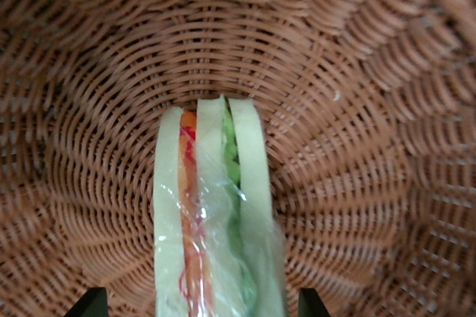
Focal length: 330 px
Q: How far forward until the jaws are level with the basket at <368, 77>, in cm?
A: 1.1 centimetres
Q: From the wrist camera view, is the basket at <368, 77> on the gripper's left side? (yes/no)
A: no
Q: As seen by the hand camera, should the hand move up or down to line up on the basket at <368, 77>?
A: up
